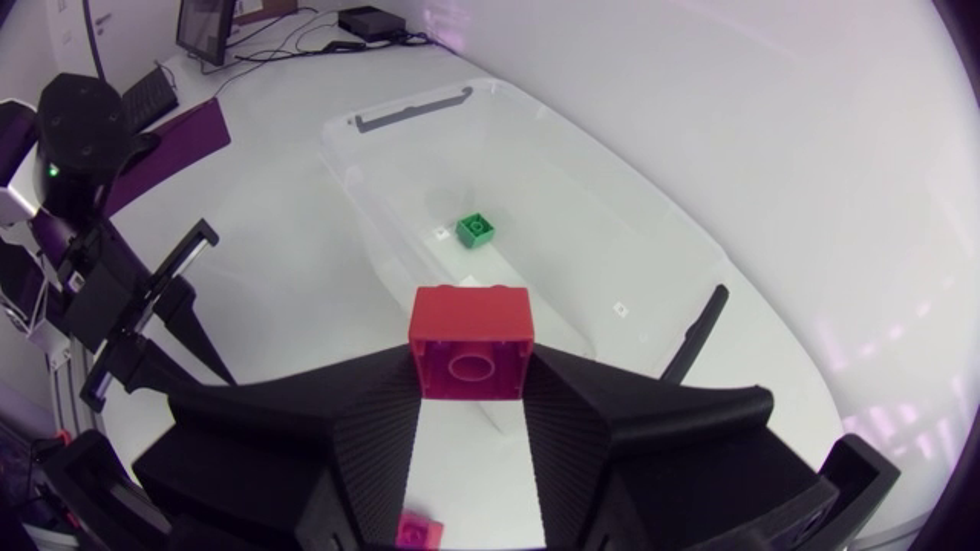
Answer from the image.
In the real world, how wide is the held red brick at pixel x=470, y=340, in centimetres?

3.4 centimetres

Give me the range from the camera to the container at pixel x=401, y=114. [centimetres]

27.3 centimetres

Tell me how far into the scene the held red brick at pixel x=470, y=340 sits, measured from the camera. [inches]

3.6 inches

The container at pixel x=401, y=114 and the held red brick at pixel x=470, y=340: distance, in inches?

9.4 inches

